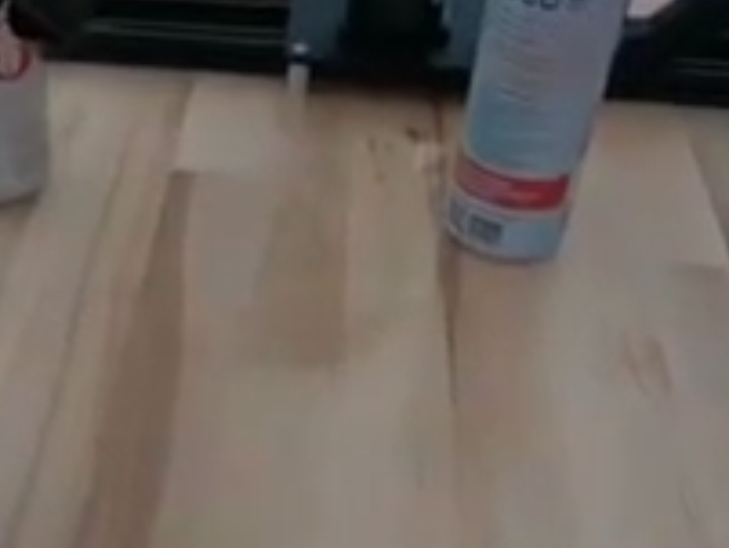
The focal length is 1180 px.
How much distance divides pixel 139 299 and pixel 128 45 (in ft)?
0.807

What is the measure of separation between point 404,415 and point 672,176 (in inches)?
10.10

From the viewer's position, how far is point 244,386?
0.490 meters

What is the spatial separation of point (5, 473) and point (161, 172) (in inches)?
9.18

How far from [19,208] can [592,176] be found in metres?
0.302

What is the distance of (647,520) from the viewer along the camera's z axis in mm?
455

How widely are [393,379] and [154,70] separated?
0.994ft

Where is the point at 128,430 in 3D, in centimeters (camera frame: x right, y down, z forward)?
(-9.4, 6.2, 46.0)

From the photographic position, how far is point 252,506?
43.5cm

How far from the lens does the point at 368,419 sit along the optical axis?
482mm

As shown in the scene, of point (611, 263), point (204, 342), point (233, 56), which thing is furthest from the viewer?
point (233, 56)

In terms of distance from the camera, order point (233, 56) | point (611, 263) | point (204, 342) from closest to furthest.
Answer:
1. point (204, 342)
2. point (611, 263)
3. point (233, 56)

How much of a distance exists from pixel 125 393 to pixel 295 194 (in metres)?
0.176

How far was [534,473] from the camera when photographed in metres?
0.467

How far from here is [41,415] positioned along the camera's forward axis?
18.11 inches

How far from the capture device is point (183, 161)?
632 millimetres

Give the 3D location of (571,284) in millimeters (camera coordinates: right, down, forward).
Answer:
(93, 7, 576)

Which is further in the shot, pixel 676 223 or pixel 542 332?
pixel 676 223

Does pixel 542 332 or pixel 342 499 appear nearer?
pixel 342 499

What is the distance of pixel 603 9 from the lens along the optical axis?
1.688 feet

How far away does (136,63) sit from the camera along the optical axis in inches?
28.31

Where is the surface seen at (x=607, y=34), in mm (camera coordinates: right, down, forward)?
(97, -97, 524)
